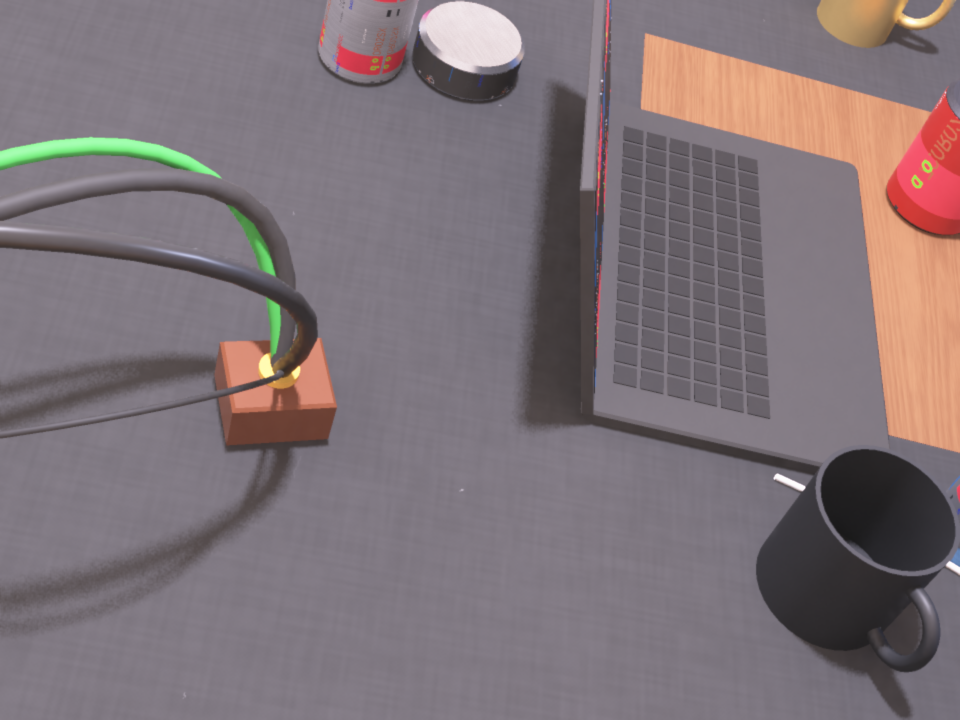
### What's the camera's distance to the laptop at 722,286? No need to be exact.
41in

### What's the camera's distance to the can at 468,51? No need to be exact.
44in

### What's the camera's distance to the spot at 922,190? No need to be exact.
45in

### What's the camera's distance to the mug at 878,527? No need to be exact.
36in

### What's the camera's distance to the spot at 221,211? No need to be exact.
39in

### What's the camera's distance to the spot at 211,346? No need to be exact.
36in

